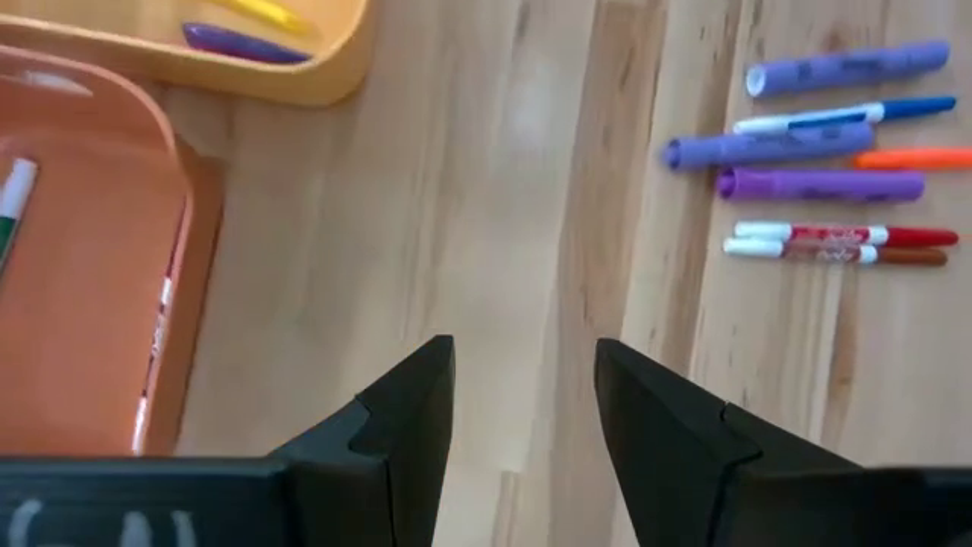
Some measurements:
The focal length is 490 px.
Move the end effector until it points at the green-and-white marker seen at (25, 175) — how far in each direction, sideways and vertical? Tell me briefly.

Approximately 24.4 cm left and 2.0 cm up.

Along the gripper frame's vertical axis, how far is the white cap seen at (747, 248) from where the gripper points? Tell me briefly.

Go 2.5 cm down.

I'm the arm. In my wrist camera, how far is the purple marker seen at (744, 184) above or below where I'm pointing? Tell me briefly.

1.1 cm up in the tool frame.

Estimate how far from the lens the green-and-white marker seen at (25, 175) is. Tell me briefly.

It's 24.5 cm away.

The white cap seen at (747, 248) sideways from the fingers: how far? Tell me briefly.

Maybe 14.0 cm right.

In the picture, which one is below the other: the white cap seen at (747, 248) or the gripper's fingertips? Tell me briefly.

The gripper's fingertips appear below the white cap seen at (747, 248) in the picture.

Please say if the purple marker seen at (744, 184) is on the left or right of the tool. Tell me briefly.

That's right.

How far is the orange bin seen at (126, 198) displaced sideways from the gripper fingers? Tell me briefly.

I'd say 20.0 cm left.

